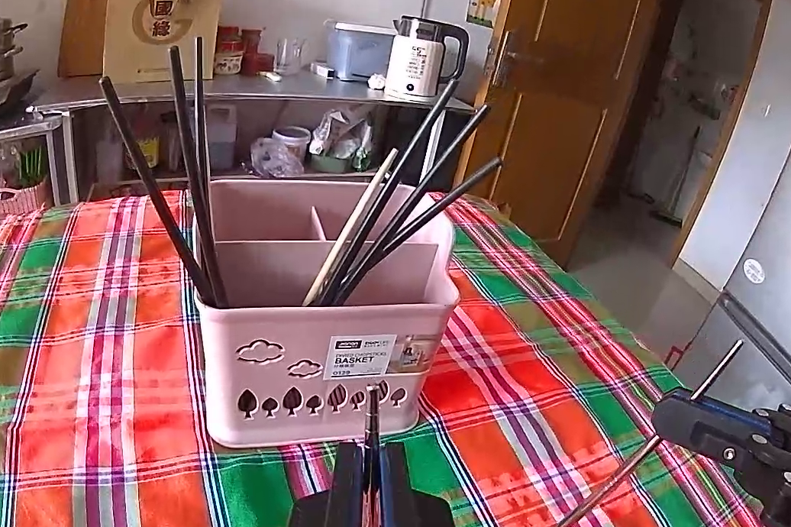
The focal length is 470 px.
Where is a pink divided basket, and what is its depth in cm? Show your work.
Location: (288, 370)
Opposite edges: (200, 313), (450, 313)
Apparent size = 450 - 200 = 250 px
Real size ≈ 13.8 cm
Distance = focal length · real size / apparent size = 470 · 13.8 / 250 = 25.9 cm
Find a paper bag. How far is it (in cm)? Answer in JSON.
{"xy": [156, 11], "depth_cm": 90.8}
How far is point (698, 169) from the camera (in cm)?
310.5
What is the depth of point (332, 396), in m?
0.29
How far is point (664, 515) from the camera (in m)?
0.30
